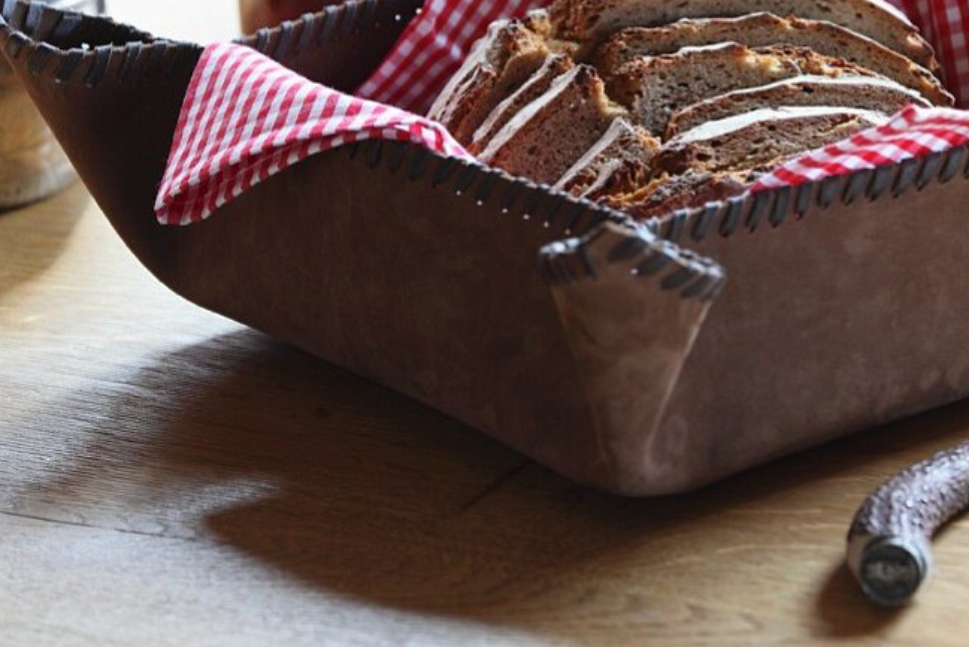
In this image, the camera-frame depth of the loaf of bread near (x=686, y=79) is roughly 877 mm.
